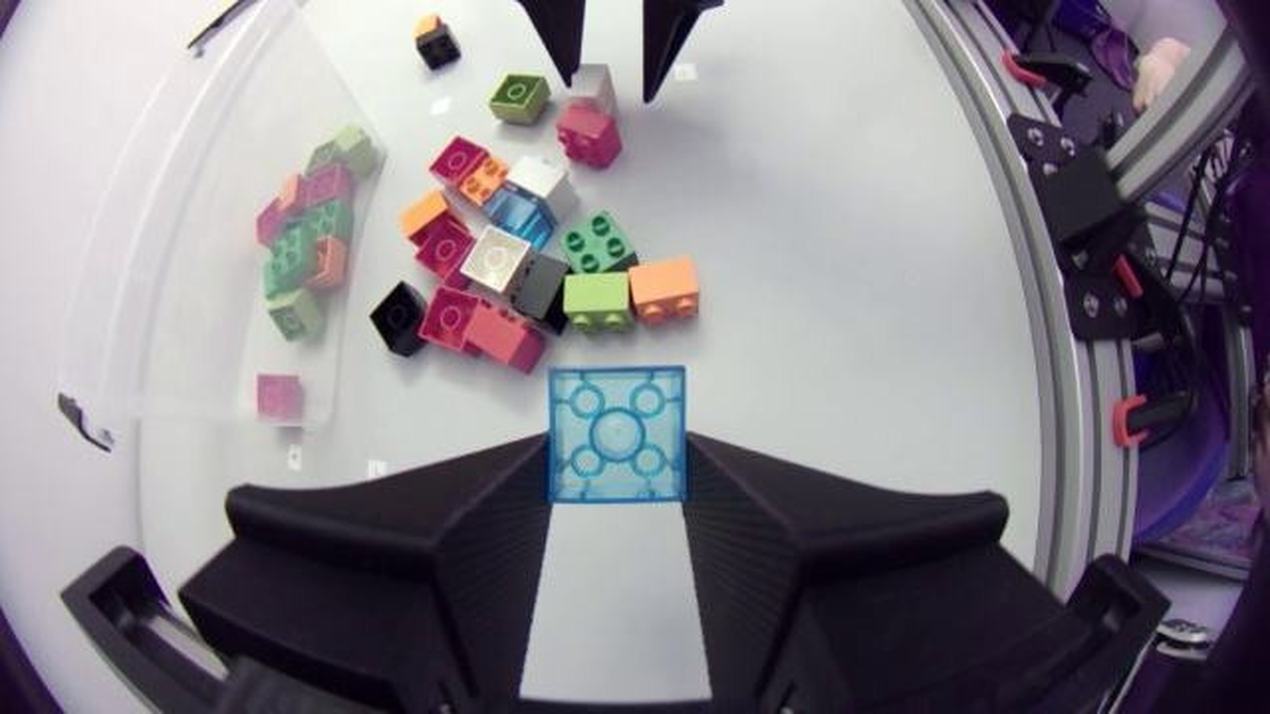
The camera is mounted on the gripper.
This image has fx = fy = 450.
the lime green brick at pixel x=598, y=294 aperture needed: 3.1 centimeters
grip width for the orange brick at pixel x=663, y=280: 3.0 centimeters
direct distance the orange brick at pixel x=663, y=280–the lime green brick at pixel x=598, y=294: 3.2 centimeters
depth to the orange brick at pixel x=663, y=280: 21.1 centimeters
